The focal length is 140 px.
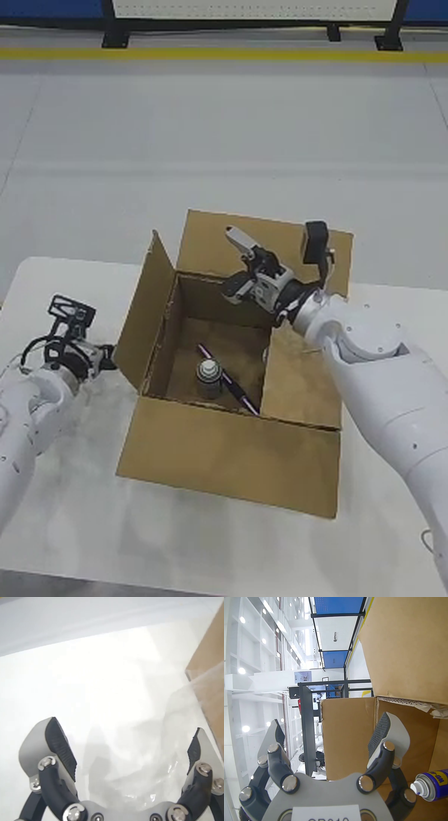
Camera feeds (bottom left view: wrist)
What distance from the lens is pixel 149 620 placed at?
1187 millimetres

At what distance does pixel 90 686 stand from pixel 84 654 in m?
0.063

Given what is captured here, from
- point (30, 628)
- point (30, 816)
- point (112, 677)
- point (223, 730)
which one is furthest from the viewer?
point (30, 628)

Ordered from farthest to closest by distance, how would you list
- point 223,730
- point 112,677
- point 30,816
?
1. point 112,677
2. point 223,730
3. point 30,816

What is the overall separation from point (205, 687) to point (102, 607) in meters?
1.436

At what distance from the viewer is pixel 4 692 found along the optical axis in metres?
0.216

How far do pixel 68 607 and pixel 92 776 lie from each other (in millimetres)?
1554

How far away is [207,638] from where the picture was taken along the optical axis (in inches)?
5.97

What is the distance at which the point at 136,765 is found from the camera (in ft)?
0.518

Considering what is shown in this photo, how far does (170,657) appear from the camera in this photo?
0.737 feet

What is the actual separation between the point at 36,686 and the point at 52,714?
2.19 inches

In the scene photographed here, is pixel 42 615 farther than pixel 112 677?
Yes

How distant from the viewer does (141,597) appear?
1.338m

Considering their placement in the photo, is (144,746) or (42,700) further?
(42,700)

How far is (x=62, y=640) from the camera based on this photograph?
1.139 m

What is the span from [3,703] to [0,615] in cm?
164.5

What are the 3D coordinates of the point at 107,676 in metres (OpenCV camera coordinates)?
(-0.005, -0.049, 0.216)

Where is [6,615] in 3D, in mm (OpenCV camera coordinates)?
(-939, -831, 1333)

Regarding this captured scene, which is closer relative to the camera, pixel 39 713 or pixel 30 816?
pixel 30 816

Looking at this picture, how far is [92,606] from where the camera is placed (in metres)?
1.310

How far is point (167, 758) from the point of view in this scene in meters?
0.158

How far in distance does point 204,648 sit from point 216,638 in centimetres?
2.0

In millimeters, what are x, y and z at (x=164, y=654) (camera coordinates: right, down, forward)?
(86, -88, 228)
